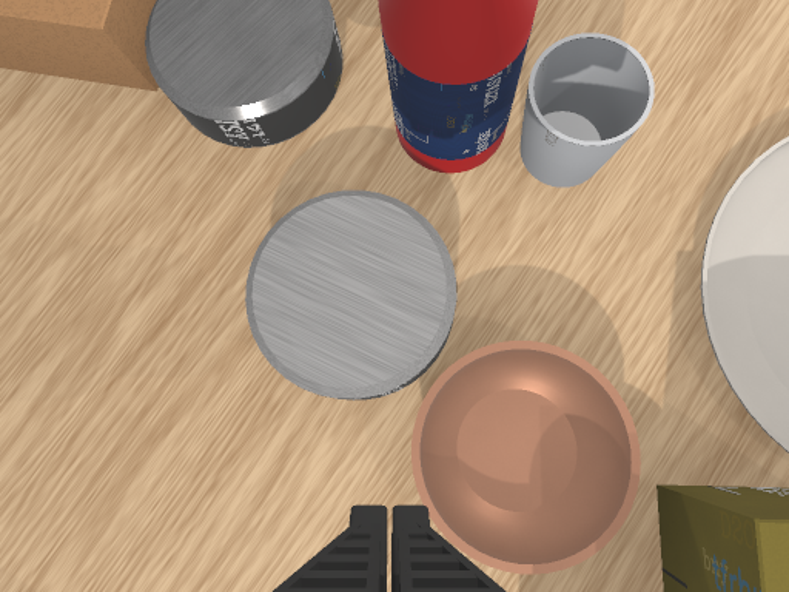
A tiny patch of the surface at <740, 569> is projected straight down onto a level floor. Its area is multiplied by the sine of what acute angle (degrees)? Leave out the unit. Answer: 0
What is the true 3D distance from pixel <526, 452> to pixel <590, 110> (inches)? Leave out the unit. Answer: 6.1
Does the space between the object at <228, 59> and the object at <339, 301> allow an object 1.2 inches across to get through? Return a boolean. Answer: True
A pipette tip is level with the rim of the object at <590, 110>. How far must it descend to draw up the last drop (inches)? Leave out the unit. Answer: 2.0
